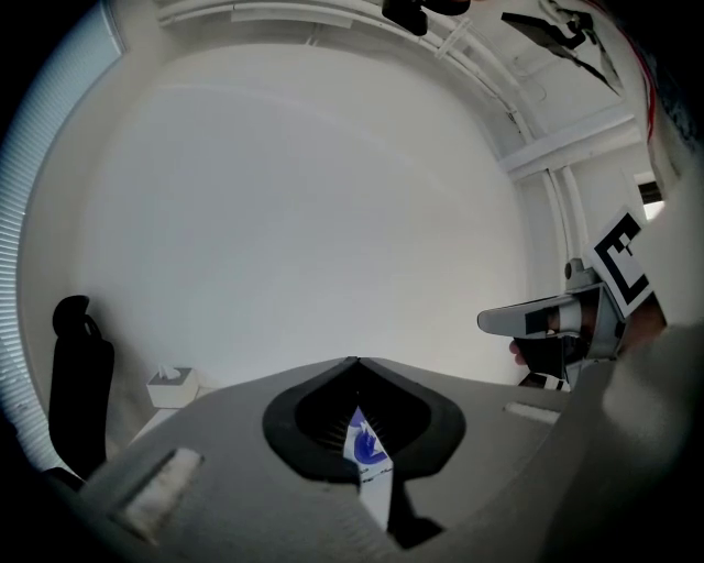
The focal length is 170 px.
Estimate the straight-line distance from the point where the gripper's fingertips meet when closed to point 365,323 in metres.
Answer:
0.427

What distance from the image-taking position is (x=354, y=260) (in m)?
0.520

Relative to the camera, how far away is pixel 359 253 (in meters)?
0.525

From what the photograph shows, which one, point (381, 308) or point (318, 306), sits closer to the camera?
point (318, 306)

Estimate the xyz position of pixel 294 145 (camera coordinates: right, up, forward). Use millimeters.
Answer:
(-204, 462, 467)

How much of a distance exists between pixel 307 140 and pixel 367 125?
0.288 meters

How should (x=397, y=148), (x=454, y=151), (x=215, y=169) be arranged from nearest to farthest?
(x=215, y=169) → (x=397, y=148) → (x=454, y=151)

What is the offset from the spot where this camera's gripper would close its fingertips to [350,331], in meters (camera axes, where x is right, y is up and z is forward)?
(-0.017, -0.114, 0.398)

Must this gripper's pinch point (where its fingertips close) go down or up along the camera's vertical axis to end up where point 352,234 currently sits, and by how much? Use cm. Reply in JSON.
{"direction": "up", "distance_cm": 19.4}

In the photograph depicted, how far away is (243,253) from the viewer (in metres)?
0.419

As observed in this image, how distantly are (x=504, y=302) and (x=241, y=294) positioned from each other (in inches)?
52.18

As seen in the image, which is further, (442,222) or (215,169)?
(442,222)

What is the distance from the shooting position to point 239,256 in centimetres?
41.5

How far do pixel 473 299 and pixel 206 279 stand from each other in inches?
41.77

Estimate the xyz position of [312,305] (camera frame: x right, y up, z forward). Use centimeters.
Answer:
(-11.8, -7.9, 47.6)

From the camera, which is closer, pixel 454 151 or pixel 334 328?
pixel 334 328

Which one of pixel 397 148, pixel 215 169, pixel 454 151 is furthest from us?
pixel 454 151

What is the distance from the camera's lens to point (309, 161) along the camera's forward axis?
1.586 ft

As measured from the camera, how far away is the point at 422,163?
2.099ft

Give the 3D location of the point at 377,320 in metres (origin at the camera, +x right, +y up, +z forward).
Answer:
(0.082, -0.140, 0.538)

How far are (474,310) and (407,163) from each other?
757 millimetres

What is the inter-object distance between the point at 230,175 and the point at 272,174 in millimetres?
138

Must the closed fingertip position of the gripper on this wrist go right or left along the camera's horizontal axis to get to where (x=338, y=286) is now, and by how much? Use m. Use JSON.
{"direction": "left", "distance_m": 0.053}

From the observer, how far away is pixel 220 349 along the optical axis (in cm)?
38.5

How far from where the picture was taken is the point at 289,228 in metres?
0.461

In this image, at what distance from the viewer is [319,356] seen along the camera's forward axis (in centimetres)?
47.7

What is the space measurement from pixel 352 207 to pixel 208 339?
0.606 meters
